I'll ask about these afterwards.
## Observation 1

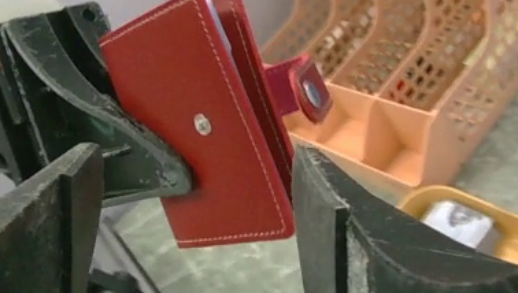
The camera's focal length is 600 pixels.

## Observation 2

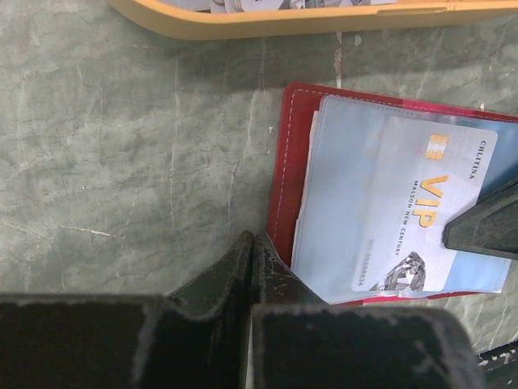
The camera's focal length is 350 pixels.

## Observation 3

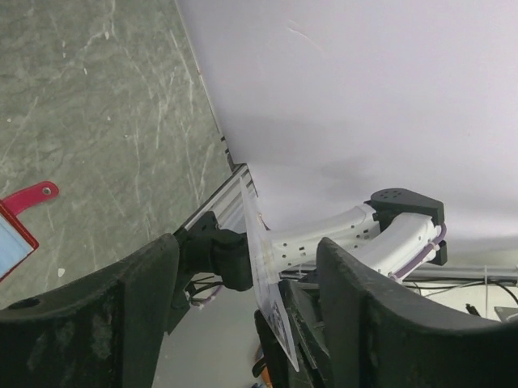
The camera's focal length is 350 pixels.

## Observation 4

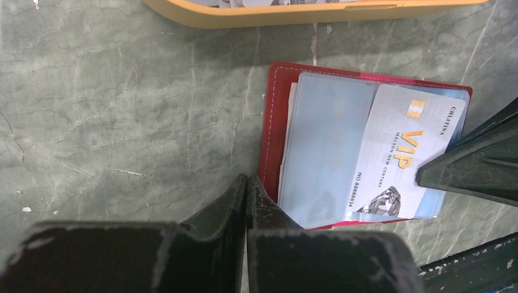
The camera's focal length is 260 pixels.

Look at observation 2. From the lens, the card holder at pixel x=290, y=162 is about 15 centimeters away.
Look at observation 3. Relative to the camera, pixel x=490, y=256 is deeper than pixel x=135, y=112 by 23 centimeters.
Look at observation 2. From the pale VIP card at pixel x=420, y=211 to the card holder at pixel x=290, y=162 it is 7 centimeters.
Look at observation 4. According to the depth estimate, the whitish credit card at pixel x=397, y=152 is 17 centimeters from the camera.
